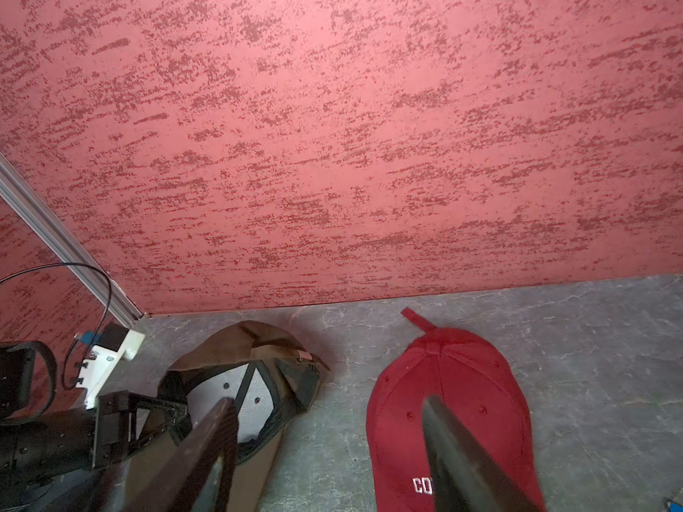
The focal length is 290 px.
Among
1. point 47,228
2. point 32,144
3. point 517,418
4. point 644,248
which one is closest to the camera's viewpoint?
point 517,418

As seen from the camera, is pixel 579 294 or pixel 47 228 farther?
pixel 47 228

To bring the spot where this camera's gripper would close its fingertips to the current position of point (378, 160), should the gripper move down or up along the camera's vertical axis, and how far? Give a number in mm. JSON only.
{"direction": "up", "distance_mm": 175}

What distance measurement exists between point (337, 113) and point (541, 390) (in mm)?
426

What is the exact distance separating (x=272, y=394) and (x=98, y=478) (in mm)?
258

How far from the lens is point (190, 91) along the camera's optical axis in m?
0.38

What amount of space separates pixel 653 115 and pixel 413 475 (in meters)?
0.45

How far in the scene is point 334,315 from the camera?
55.7 cm

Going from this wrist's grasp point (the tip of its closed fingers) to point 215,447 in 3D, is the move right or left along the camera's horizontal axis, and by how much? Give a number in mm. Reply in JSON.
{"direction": "left", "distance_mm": 33}

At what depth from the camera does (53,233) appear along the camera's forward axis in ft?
1.85

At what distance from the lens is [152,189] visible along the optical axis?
19.33 inches

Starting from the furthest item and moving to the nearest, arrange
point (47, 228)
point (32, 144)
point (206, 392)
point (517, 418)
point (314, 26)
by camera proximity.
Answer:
point (47, 228) → point (32, 144) → point (206, 392) → point (314, 26) → point (517, 418)

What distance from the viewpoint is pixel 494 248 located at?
0.47 metres

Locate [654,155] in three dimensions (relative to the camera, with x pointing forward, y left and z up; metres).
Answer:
(0.364, -0.377, 0.114)

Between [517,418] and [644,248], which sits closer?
[517,418]

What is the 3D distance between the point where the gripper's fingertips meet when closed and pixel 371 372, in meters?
0.38

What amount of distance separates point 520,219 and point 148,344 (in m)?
0.75

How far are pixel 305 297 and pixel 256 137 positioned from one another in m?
0.32

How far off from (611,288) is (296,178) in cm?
51.1

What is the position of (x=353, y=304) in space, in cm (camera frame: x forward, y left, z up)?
(56.7, -2.1, -8.7)

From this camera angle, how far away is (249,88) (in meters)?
0.37

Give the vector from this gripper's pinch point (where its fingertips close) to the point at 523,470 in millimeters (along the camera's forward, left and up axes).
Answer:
(204, -180, -150)

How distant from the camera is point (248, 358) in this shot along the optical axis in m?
0.38

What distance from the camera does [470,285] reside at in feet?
1.72

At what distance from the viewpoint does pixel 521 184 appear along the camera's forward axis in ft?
1.32

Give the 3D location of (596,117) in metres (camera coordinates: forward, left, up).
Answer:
(0.346, -0.296, 0.150)

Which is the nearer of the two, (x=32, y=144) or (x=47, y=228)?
(x=32, y=144)
